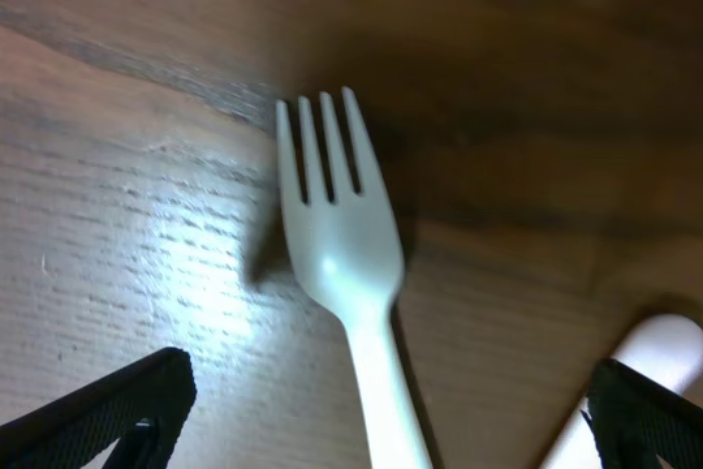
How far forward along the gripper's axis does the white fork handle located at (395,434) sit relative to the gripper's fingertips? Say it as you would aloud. two centimetres
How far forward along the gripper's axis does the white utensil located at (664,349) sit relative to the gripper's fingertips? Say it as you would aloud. two centimetres
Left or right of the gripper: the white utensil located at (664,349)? right
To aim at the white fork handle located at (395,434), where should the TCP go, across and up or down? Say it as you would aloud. zero centimetres to the right / four centimetres down
